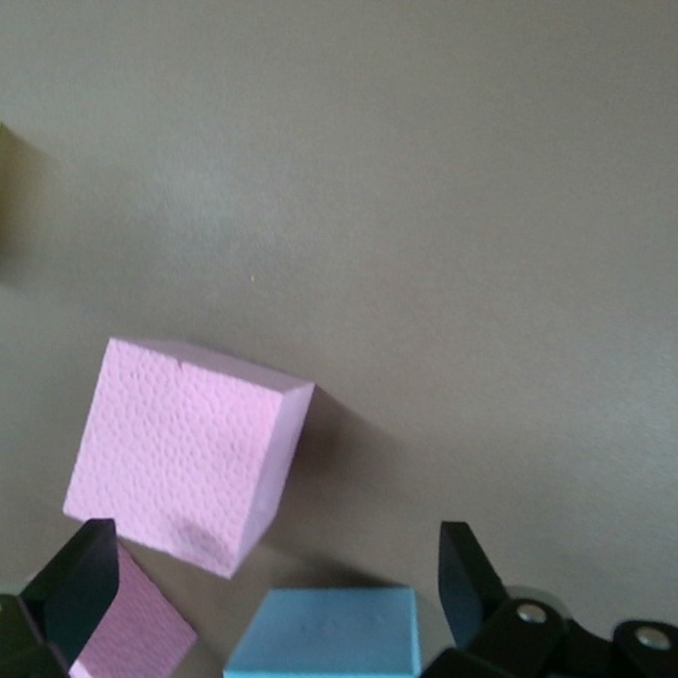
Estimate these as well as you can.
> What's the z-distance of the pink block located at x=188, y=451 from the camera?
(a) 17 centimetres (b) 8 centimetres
(a)
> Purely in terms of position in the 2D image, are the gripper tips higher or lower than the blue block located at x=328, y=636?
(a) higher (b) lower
(a)
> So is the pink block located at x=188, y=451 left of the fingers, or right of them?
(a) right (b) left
(b)
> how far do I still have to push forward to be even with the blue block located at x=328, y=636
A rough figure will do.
2 centimetres
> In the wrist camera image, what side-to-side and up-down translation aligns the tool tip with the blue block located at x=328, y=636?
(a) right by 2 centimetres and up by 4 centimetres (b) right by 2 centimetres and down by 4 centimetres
(b)
